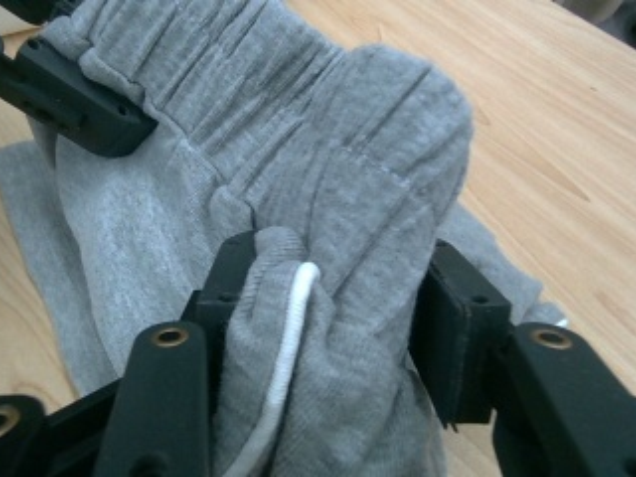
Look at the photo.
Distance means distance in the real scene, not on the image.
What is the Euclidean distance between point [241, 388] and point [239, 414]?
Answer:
0.4 cm
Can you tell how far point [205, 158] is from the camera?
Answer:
10.9 cm
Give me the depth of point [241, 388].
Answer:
6.9 cm
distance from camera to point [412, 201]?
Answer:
7.7 cm
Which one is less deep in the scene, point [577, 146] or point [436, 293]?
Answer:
Point [436, 293]
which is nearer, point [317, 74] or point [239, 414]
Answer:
Point [239, 414]
